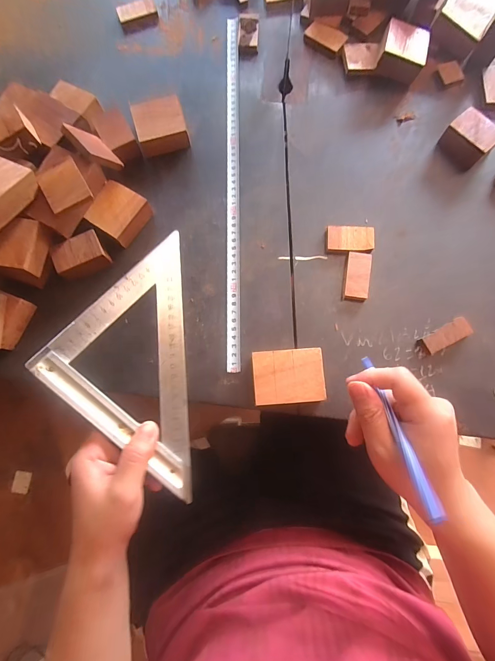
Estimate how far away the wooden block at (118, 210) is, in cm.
39.7
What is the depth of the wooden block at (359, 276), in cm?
38.4
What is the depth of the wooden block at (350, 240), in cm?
39.4
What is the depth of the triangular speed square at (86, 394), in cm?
31.1
